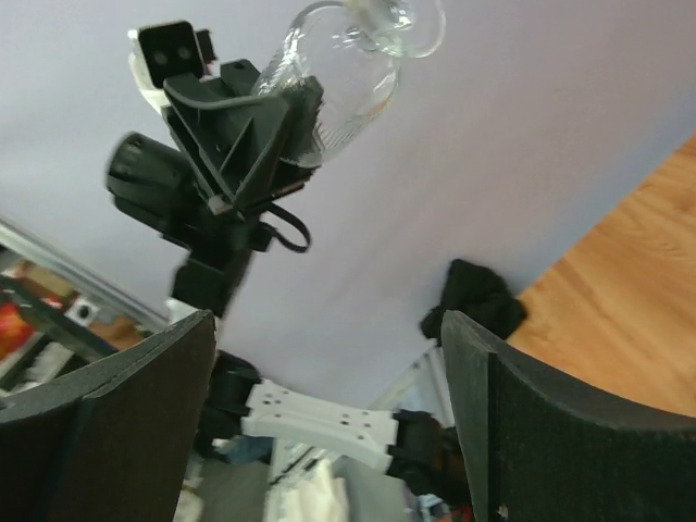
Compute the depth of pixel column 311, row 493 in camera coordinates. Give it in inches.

I'd estimate 35.8 in.

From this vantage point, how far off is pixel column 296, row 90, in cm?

Approximately 24.4 cm.

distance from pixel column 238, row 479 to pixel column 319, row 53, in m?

Approximately 3.071 m.

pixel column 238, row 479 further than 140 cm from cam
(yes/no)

Yes.

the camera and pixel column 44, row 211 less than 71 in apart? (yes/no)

Yes.

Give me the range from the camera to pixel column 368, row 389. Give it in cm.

Maybe 96.8 cm.

